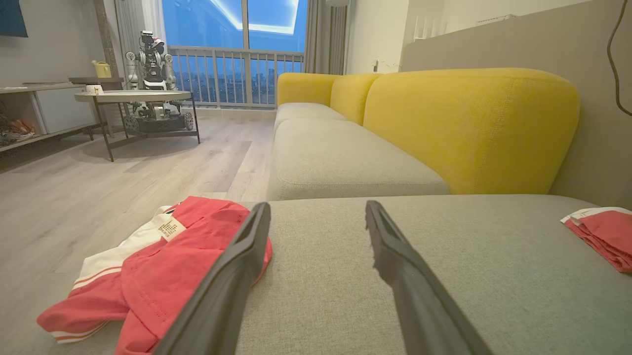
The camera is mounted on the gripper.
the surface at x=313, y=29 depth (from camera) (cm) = 305.0
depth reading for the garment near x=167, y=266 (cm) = 24.9
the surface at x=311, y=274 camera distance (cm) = 30.1
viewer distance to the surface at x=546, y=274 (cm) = 30.7
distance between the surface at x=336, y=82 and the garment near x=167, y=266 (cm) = 234.0
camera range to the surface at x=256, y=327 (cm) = 23.9
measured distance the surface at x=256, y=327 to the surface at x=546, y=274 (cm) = 37.6
